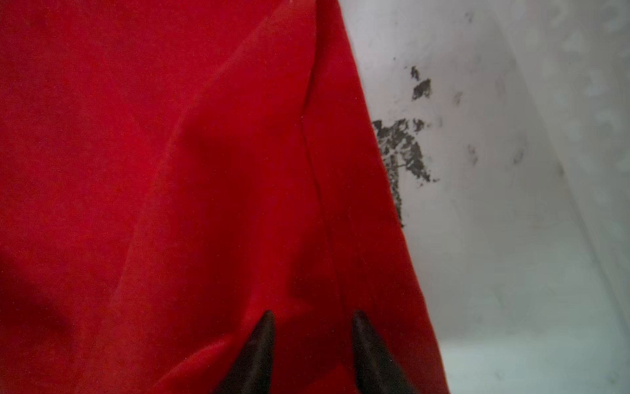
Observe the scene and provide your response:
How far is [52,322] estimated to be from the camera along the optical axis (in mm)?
111

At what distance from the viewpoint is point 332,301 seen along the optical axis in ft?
0.341

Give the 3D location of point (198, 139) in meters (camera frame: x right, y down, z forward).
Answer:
(-0.050, -0.023, 0.096)

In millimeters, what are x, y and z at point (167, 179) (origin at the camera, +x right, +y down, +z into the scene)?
(-62, -7, 94)

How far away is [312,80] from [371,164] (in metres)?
0.047

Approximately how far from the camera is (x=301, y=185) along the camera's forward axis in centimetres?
10.5

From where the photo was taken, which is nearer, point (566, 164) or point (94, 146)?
point (566, 164)

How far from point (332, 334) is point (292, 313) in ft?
0.068

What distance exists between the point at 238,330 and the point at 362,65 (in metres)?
0.132

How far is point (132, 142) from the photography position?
0.113 meters

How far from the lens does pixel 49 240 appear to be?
0.115m

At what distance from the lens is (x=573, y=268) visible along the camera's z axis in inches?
3.60

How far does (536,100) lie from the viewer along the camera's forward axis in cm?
9.3

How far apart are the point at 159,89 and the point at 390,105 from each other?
114 millimetres

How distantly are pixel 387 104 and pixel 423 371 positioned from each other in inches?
4.39

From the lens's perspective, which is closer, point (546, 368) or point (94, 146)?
point (546, 368)

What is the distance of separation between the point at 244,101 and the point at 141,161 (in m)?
0.063

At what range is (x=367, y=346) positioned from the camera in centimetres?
7.4

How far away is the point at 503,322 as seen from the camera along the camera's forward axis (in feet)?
0.315

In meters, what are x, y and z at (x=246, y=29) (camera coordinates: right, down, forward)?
(-0.033, -0.077, 0.108)
